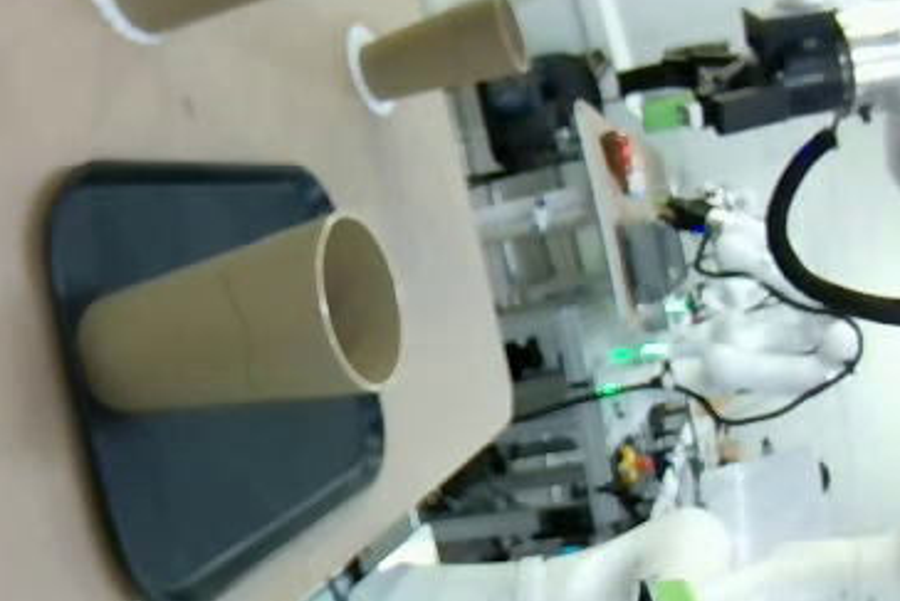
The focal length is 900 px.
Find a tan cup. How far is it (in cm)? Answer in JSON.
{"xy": [288, 315], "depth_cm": 39.2}
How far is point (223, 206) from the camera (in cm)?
62.4
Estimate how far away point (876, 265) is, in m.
4.225
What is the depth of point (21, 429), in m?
0.426
